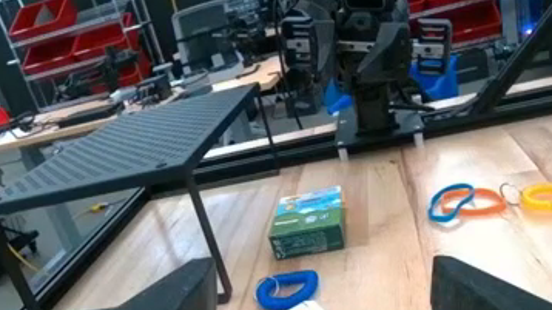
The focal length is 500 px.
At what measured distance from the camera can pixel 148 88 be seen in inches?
86.21

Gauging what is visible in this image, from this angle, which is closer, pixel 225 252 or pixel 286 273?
pixel 286 273

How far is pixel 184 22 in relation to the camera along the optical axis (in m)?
3.262

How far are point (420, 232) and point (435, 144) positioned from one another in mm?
238

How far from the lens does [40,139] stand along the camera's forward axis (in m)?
2.143

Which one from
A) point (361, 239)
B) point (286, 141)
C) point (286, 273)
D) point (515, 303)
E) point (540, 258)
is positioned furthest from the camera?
point (286, 141)

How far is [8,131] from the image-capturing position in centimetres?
240.6

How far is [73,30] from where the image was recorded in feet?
12.793

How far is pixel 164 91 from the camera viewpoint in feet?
7.179

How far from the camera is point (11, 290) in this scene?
2.529m

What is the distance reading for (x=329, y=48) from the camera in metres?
0.521

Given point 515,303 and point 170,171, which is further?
point 170,171

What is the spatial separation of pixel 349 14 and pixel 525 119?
0.302 meters

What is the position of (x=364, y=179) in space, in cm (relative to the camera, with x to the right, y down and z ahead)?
(11.3, 3.2, 63.3)

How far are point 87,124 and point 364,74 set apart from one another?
187.9 centimetres

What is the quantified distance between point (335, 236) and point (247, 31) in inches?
89.32

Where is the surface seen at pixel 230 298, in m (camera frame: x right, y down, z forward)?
(-0.042, 0.132, 0.450)

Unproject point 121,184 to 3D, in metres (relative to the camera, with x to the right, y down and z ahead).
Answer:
(-0.129, 0.025, 0.418)

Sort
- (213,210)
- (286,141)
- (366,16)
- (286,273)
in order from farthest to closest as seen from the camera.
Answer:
(286,141) > (213,210) > (366,16) > (286,273)

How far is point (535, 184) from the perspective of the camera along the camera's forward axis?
48.6cm

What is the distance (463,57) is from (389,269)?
12.302 feet

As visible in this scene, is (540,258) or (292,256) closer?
(540,258)

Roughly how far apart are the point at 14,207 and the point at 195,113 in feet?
0.759
